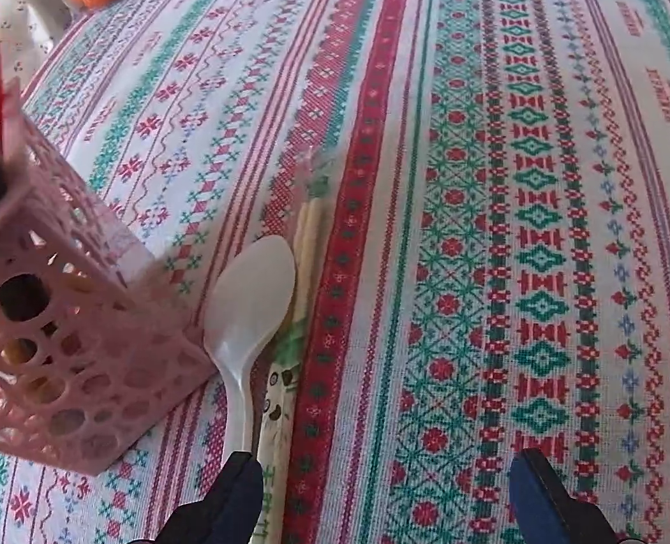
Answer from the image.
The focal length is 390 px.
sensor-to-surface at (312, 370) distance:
6 inches
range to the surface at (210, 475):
6 inches
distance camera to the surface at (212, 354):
6 inches
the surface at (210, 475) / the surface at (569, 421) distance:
5 inches
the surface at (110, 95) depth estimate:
11 inches
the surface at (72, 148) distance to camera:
10 inches
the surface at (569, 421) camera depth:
5 inches
